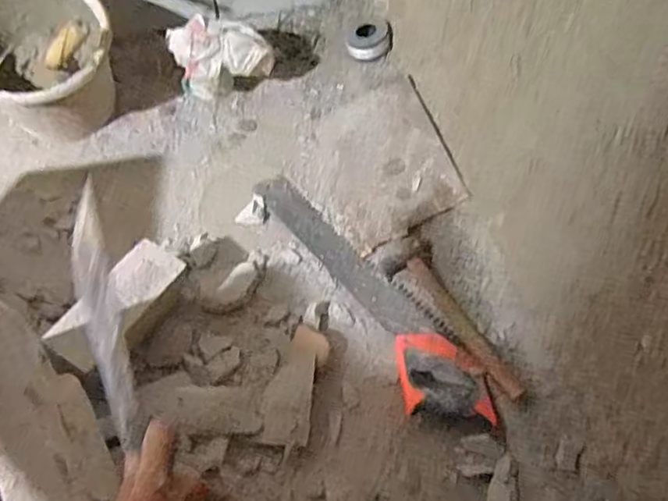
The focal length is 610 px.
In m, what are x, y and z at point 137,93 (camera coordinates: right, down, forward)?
(-0.421, -0.337, 1.310)

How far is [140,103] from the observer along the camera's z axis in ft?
4.33

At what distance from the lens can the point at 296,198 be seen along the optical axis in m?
1.07

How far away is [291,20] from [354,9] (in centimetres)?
14.2

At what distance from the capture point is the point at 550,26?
25.35 inches

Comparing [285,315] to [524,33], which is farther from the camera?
[285,315]

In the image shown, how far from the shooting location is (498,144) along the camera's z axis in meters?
0.84

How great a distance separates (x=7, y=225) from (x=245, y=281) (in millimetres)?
430

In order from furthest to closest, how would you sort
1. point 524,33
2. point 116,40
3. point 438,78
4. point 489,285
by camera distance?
point 116,40
point 438,78
point 489,285
point 524,33

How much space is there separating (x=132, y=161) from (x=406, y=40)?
547mm

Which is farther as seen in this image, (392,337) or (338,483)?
(392,337)

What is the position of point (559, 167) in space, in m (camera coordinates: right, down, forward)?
(0.254, -0.094, 0.690)

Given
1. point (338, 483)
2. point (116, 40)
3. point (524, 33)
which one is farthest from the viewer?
point (116, 40)

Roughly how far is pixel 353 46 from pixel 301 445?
75.9cm

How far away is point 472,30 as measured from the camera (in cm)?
83.1

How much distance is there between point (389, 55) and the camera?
3.862 feet

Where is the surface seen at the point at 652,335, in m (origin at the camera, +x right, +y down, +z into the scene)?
(0.309, 0.082, 0.593)

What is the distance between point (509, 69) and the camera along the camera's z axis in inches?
29.47

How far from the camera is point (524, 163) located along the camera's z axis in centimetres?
77.2

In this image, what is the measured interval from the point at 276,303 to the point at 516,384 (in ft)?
1.20

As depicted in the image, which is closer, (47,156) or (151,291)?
(151,291)

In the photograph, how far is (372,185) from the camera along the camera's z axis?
104.7cm

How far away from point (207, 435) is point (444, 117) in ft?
2.01
